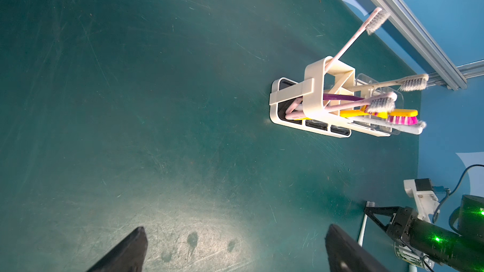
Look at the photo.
does the gripper need to shift right to line up with the white bristle brush near (x=413, y=82) Answer: yes
I want to point straight at the white bristle brush near (x=413, y=82). In my camera view, up or down? Answer: up
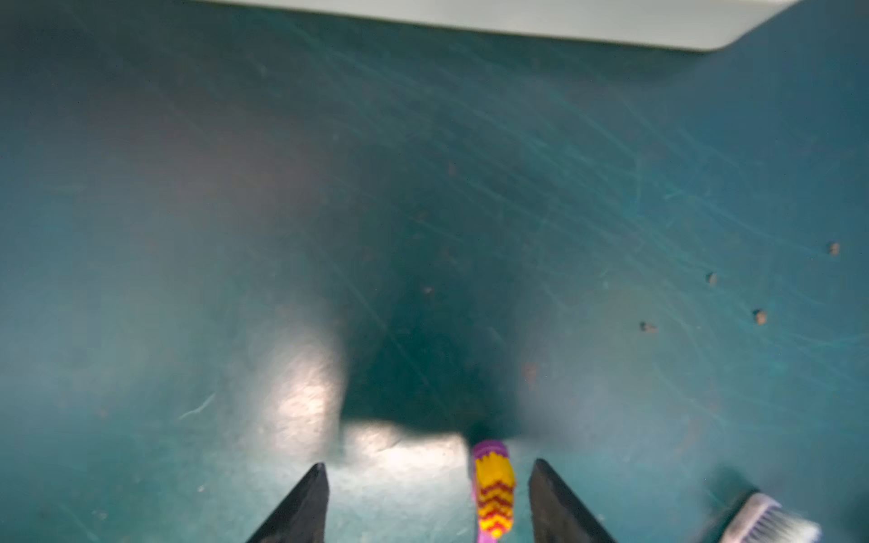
does the gripper need to shift right to line up with the white brush Answer: yes
I want to point straight at the white brush. In my camera view, up or down? Answer: down
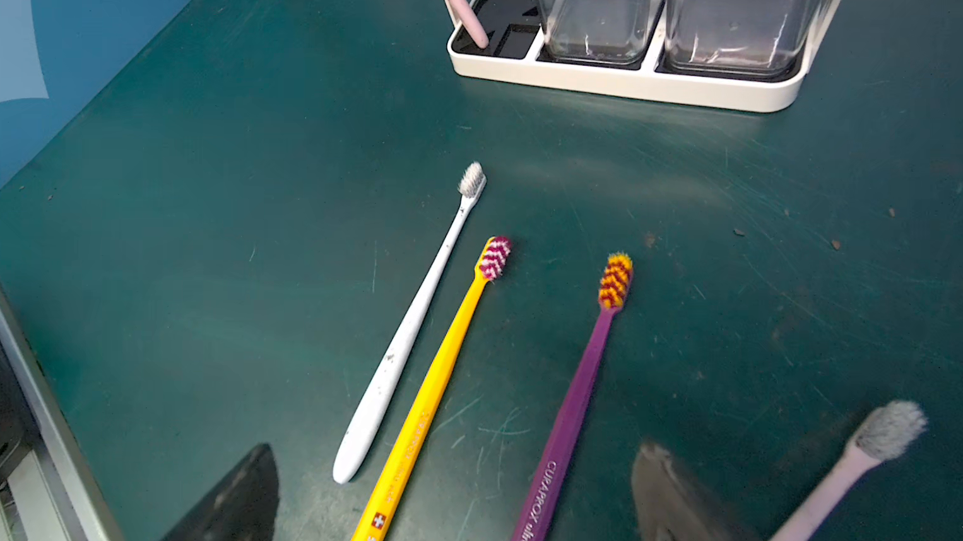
does the gripper need to shift right to line up with the white brush near (x=372, y=408) Answer: no
I want to point straight at the pink toothbrush near (x=472, y=27). In my camera view, up or down? Answer: up
